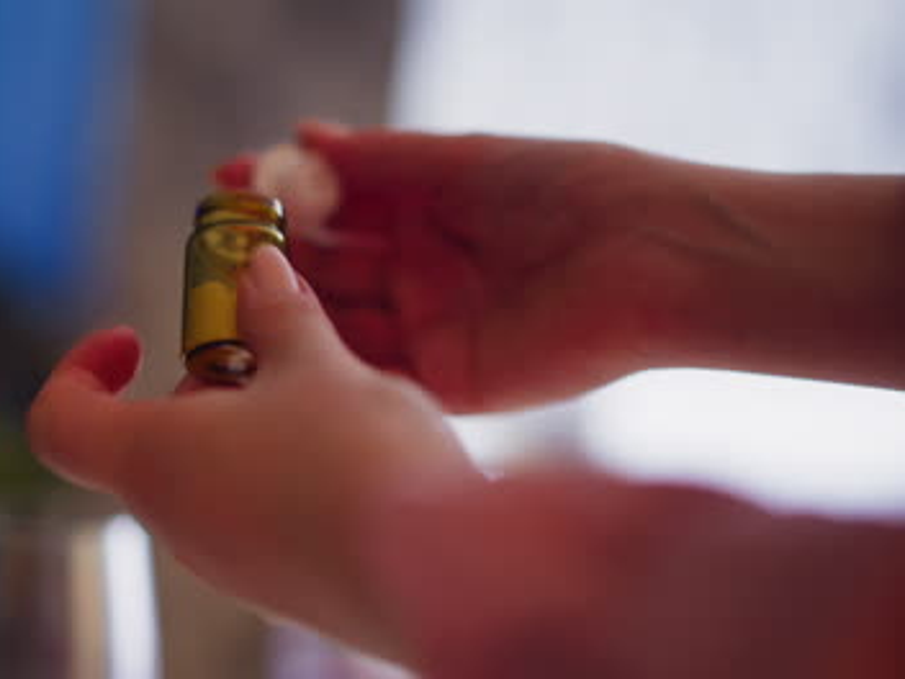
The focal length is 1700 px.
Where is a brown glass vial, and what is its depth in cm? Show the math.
Pixel: (219, 281)
Edges: (206, 381), (240, 191)
Size in the image = √((240 − 206)² + (381 − 191)²) = 193 px
Actual size ≈ 4.8 cm
Depth = focal length × actual size ÷ size in the image = 1700 × 4.8 ÷ 193 = 42.3 cm
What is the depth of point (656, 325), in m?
0.508
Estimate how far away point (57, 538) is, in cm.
50.2
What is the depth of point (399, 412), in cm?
37.4
